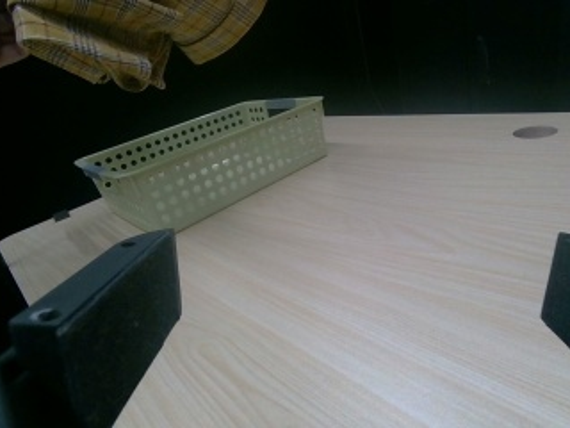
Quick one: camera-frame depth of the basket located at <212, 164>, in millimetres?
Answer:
462 millimetres
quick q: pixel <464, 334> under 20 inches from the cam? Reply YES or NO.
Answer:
YES
